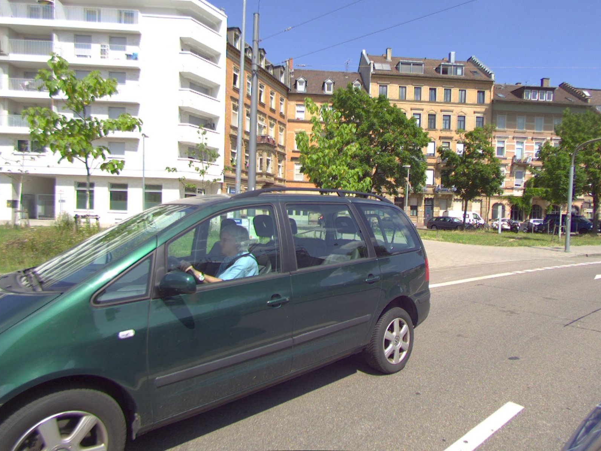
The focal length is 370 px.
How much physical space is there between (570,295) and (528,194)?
46.2 m

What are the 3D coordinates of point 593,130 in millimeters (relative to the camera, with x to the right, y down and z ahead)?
(23904, -7434, 29808)

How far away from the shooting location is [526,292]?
7.88m

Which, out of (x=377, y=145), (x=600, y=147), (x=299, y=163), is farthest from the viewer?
(x=600, y=147)

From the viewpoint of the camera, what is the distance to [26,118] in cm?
974

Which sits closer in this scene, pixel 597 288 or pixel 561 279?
pixel 597 288

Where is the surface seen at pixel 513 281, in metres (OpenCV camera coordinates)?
(5.40, 1.36, 9.36)

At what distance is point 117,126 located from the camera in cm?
1073

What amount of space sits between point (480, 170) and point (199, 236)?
33.1 m

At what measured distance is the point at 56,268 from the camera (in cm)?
292

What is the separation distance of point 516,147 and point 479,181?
23047mm

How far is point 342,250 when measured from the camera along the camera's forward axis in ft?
12.7

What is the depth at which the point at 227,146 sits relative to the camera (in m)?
35.1

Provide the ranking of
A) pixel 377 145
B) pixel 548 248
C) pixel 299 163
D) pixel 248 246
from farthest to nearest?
pixel 377 145, pixel 548 248, pixel 299 163, pixel 248 246

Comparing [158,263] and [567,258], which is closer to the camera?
[158,263]

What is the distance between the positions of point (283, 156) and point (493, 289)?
39.0m

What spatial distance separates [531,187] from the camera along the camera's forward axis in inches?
1843

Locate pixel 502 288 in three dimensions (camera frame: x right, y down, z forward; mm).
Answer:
(4596, 1379, 8384)

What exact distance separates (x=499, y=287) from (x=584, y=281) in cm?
299

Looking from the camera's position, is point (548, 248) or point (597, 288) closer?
point (597, 288)

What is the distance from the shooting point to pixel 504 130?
47.2 m

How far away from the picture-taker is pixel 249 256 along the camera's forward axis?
10.2 feet

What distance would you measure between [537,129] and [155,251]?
56446 mm
